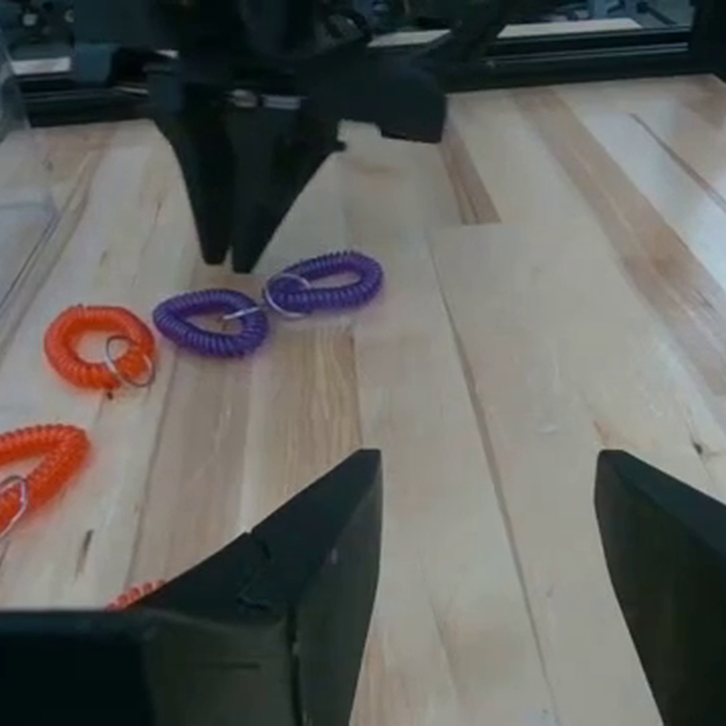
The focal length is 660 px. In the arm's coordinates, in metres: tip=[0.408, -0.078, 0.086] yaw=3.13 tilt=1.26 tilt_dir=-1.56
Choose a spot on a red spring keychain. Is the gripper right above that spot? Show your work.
Red spring keychain: at (132, 370)
Spot straight below the gripper: below the picture
Error right in the picture ≈ -0.145 m
Error up in the picture ≈ 0.142 m
Picture right, in the arm's axes = (cos(yaw), sin(yaw)) = (cos(3.13), sin(3.13)) = (-1.000, 0.012)
Picture up, in the arm's axes = (-sin(yaw), cos(yaw)) = (-0.012, -1.000)
Move = error right × picture right + error up × picture up = -0.145 × (-1.000, 0.012) + 0.142 × (-0.012, -1.000) = (0.143, -0.144) m
Target = tip + move = (0.408, -0.078) + (0.143, -0.144) = (0.551, -0.222) m
Length of the move = √(0.143² + (-0.144)²) = 0.203 m
Lined up (within 0.02 m)? 0.203 ≥ 0.02, so no
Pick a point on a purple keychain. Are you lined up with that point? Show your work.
Purple keychain: at (293, 295)
Spot straight below the gripper: below the picture
Error right in the picture ≈ -0.083 m
Error up in the picture ≈ 0.192 m
Picture right, in the arm's axes = (cos(yaw), sin(yaw)) = (cos(3.13), sin(3.13)) = (-1.000, 0.012)
Picture up, in the arm's axes = (-sin(yaw), cos(yaw)) = (-0.012, -1.000)
Move = error right × picture right + error up × picture up = -0.083 × (-1.000, 0.012) + 0.192 × (-0.012, -1.000) = (0.081, -0.193) m
Target = tip + move = (0.408, -0.078) + (0.081, -0.193) = (0.489, -0.271) m
Length of the move = √(0.081² + (-0.193)²) = 0.209 m
Lined up (within 0.02 m)? 0.209 ≥ 0.02, so no
